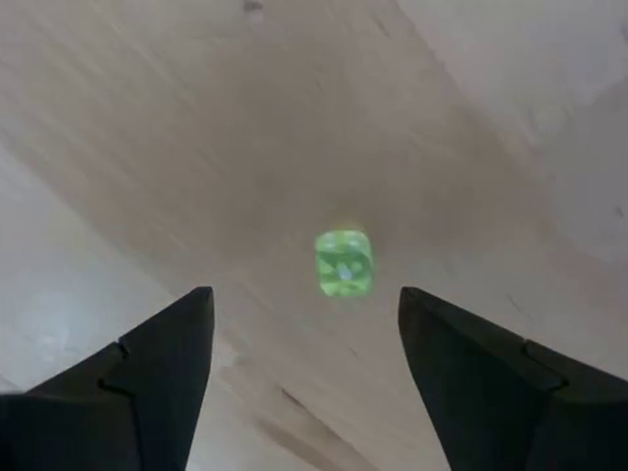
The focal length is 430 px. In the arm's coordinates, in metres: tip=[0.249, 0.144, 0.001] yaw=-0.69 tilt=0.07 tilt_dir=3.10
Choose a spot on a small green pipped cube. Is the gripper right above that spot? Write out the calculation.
Small green pipped cube: pixel (342, 246)
Where the gripper would land: (310, 279)
Error right in the picture: about 0.008 m
Error up in the picture: about 0.012 m
Picture right, in the arm's axes = (cos(yaw), sin(yaw)) = (cos(-0.69), sin(-0.69)) = (0.771, -0.637)
Picture up, in the arm's axes = (-sin(yaw), cos(yaw)) = (0.637, 0.771)
Move = error right * picture right + error up * picture up = 0.008 * (0.771, -0.637) + 0.012 * (0.637, 0.771) = (0.014, 0.004) m
Goal = tip + move = (0.249, 0.144) + (0.014, 0.004) = (0.263, 0.148) m
Length of the move = sqrt(0.014^2 + 0.004^2) = 0.015 m
Lined up (within 0.02 m)? 0.015 < 0.02, so yes
